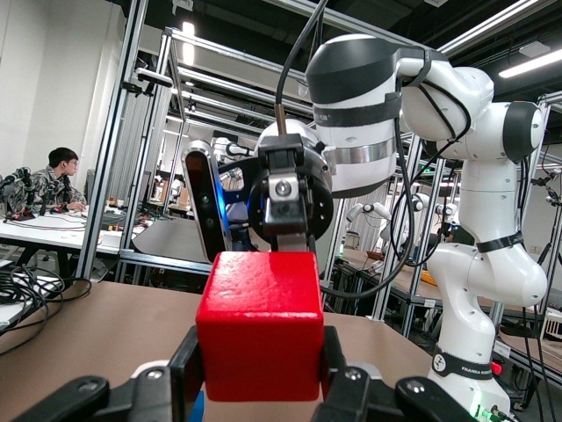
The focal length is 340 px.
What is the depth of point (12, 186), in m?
1.86
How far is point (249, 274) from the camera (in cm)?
15.2
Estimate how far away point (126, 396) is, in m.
0.11
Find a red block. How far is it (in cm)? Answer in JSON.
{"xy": [260, 318], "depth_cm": 12.9}
